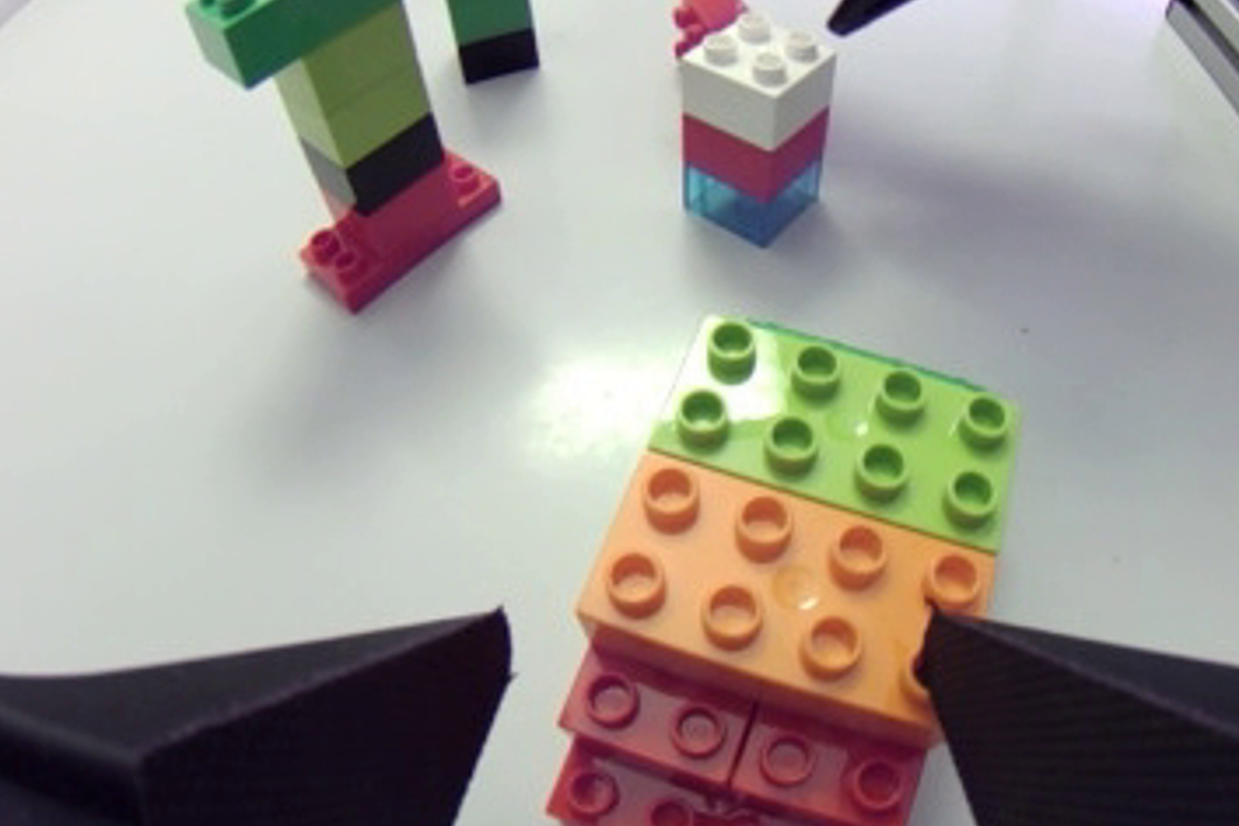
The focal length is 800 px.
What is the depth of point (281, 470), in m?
0.196
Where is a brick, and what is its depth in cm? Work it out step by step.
Location: (806, 414)
Edge pixels: (681, 377), (1009, 477)
Apparent size = sqrt((1009 - 681)^2 + (477 - 377)^2) = 343 px
Real size: about 6.0 cm
Depth = focal length * real size / apparent size = 800 * 6.0 / 343 = 14.0 cm
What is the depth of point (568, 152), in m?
0.262
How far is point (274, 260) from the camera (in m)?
0.238
